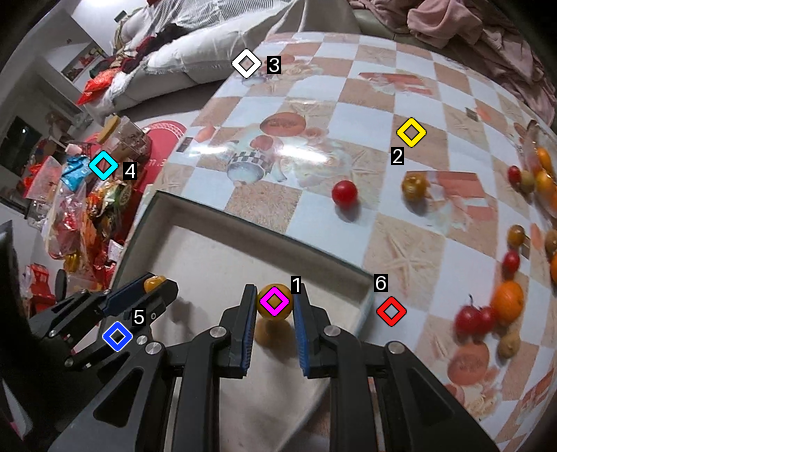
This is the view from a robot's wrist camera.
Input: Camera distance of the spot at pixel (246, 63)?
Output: 0.286 m
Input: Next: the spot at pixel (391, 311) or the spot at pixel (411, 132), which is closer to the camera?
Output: The spot at pixel (391, 311)
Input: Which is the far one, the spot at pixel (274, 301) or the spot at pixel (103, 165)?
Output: The spot at pixel (103, 165)
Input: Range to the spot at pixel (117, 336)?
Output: 0.088 m
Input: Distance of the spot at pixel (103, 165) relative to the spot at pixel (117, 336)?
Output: 0.806 m
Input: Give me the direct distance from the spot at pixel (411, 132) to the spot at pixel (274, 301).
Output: 0.210 m
